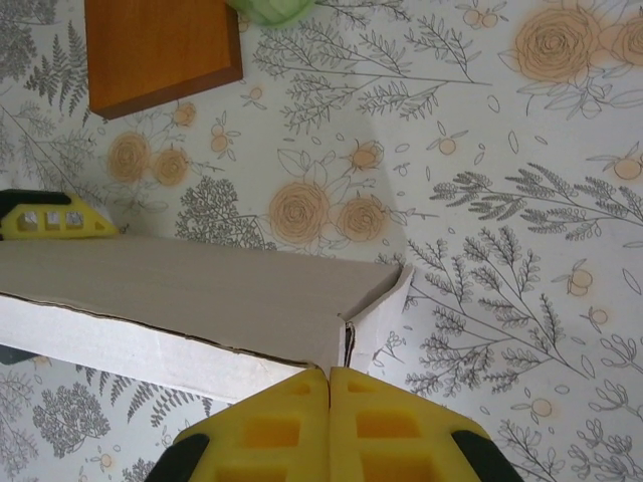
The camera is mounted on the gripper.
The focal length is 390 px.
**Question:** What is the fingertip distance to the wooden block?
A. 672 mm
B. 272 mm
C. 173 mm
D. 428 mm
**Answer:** B. 272 mm

